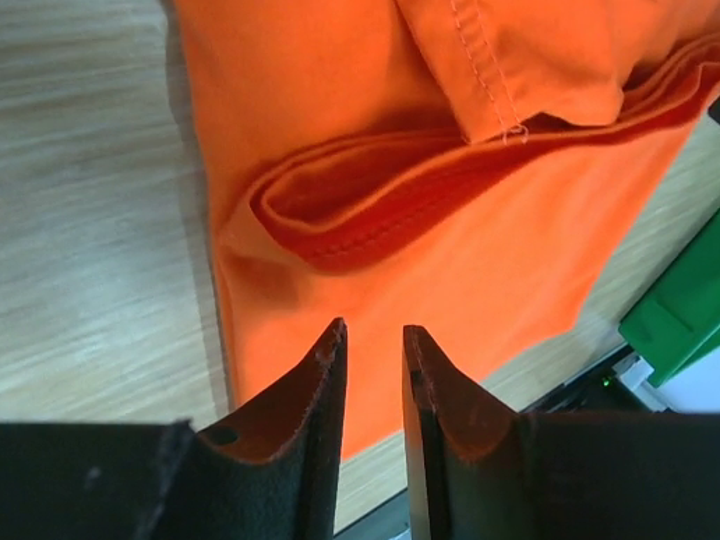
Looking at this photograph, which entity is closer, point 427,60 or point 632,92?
point 427,60

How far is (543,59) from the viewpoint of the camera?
0.130m

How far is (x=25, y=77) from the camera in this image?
94mm

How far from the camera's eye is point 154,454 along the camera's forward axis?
3.3 cm

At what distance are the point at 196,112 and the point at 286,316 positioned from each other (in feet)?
0.216

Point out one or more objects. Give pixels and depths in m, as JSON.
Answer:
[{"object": "orange t-shirt", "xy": [362, 88], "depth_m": 0.127}]

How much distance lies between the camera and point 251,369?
16.8 cm

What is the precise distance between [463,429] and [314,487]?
2.1 centimetres

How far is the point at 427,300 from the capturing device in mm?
199

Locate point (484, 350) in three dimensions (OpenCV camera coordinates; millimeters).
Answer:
(63, 41, 273)

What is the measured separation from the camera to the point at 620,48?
0.147 meters

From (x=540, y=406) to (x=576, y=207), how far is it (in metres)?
0.361

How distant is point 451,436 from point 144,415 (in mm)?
138

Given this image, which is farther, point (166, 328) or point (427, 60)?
point (166, 328)

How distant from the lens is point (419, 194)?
142 mm

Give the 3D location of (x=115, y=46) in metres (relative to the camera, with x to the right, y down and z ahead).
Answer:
(-0.044, -0.040, 0.098)

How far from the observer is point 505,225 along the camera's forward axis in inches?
7.61

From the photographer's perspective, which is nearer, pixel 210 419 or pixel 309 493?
pixel 309 493
